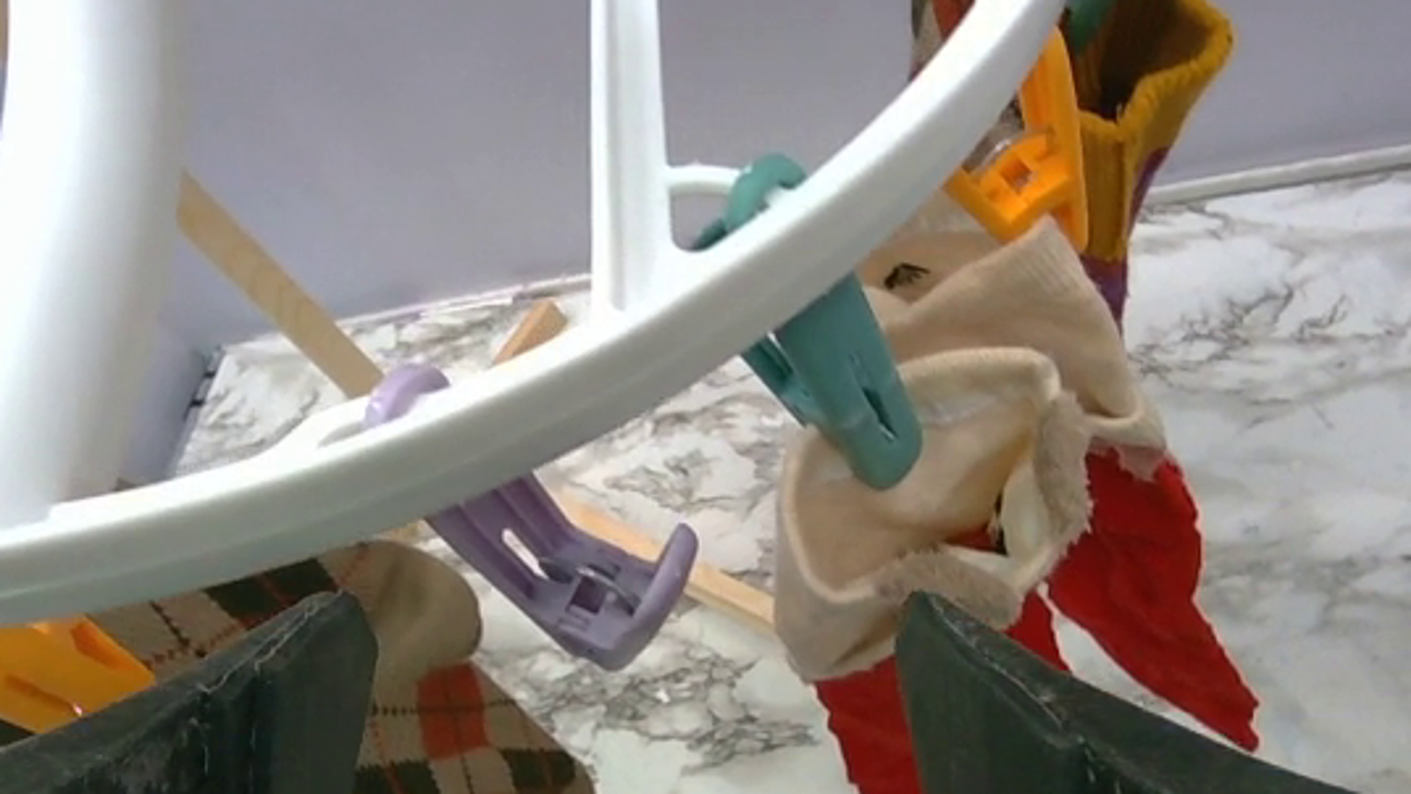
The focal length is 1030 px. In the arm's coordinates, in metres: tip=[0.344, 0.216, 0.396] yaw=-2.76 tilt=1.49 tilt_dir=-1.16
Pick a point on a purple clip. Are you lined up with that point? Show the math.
Purple clip: pixel (597, 600)
Where the gripper would land if lowered straight down: (627, 623)
Offset right in the picture ~ -0.006 m
Offset up in the picture ~ 0.008 m
Picture right, in the arm's axes = (cos(yaw), sin(yaw)) = (cos(-2.76), sin(-2.76)) = (-0.928, -0.372)
Picture up, in the arm's axes = (-sin(yaw), cos(yaw)) = (0.372, -0.928)
Move = offset right * picture right + offset up * picture up = -0.006 * (-0.928, -0.372) + 0.008 * (0.372, -0.928) = (0.009, -0.005) m
Goal = tip + move = (0.344, 0.216) + (0.009, -0.005) = (0.353, 0.211) m
Length of the move = sqrt(0.009**2 + (-0.005)**2) = 0.010 m
Lined up (within 0.02 m)? 0.010 < 0.02, so yes
